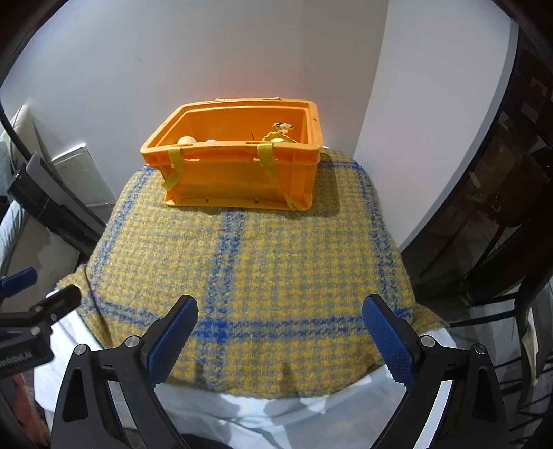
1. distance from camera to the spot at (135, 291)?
Roughly 273 mm from the viewpoint.
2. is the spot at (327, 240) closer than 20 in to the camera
yes
